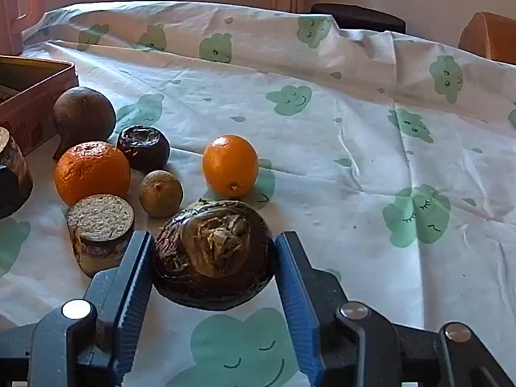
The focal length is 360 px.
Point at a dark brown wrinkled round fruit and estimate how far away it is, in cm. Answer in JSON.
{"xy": [212, 257], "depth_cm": 10.2}
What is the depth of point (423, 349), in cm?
6.3
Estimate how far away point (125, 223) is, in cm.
16.4
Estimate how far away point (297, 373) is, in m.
0.123
